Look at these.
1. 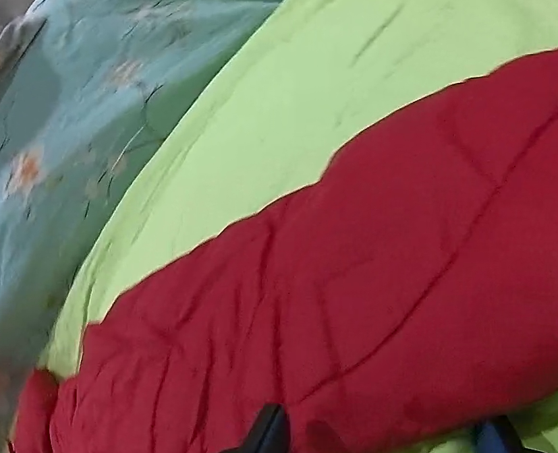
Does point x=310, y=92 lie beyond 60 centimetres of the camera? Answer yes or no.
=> No
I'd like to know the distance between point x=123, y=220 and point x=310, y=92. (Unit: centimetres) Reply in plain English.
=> It comes to 28.1 centimetres.
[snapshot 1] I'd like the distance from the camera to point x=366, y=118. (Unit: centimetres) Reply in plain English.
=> Estimated at 22.3 centimetres.
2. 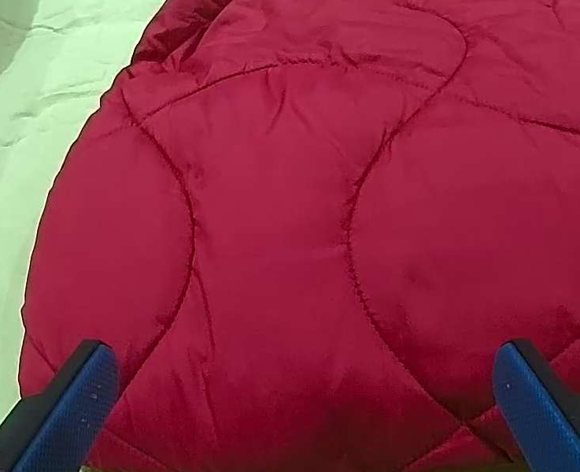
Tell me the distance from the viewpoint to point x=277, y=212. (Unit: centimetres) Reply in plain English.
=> About 17.3 centimetres from the camera.
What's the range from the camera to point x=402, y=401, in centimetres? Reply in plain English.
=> Around 14.6 centimetres.
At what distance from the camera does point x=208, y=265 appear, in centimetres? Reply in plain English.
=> 16.8 centimetres.
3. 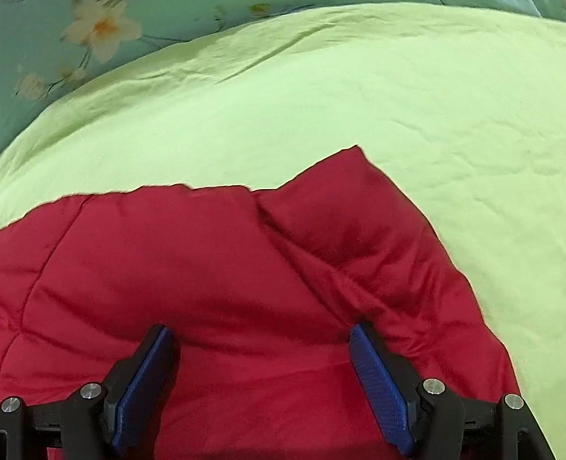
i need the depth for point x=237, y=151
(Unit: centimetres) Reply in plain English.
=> About 24.3 centimetres from the camera.
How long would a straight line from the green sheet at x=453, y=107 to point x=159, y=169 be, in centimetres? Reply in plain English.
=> It's about 26.5 centimetres.
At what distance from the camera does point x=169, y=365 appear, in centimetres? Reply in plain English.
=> Approximately 10.2 centimetres.
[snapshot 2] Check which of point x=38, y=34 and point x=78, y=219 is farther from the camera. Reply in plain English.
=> Point x=38, y=34 is farther.
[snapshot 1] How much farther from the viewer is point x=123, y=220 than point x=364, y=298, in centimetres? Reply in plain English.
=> Roughly 35.5 centimetres farther from the camera.
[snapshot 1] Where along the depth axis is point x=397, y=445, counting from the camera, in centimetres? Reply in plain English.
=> It's 9.9 centimetres away.
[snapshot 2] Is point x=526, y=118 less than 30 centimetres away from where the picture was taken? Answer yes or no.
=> Yes
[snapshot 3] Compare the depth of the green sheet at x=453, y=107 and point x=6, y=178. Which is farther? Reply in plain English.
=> That's point x=6, y=178.
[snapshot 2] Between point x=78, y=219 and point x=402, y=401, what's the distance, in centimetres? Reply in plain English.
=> Estimated: 14.6 centimetres.
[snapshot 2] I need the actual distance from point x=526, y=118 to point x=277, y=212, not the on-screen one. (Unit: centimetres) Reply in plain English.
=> I get 10.9 centimetres.
